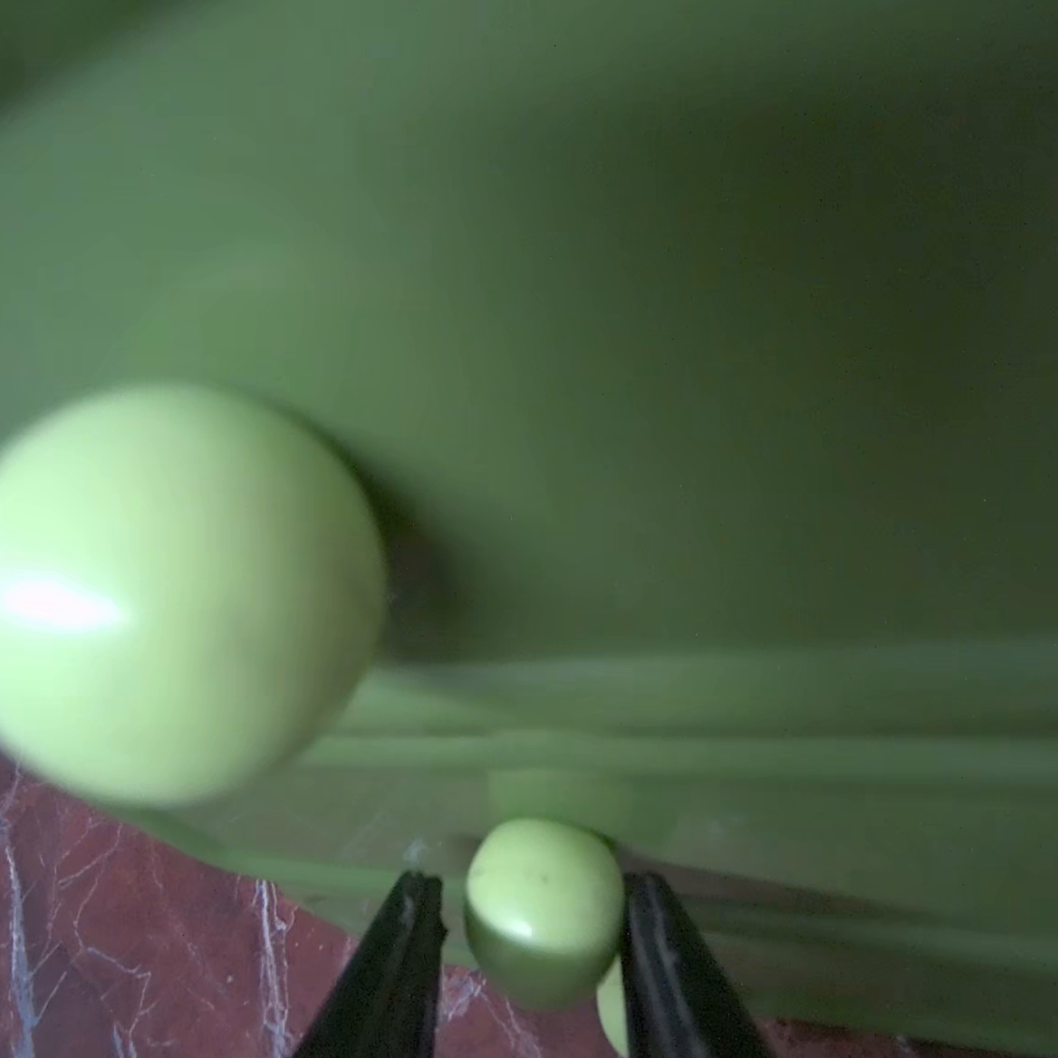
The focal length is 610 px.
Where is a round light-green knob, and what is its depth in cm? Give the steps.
Location: (543, 873)
Edge pixels: (467, 909), (621, 919)
Apparent span = √((621 − 467)² + (919 − 909)²) = 154 px
Real span ≈ 2.1 cm
Depth = focal length × real span ÷ apparent span = 610 × 2.1 ÷ 154 = 8.3 cm
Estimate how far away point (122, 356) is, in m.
0.042
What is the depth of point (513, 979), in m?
0.083
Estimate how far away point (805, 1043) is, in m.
0.158
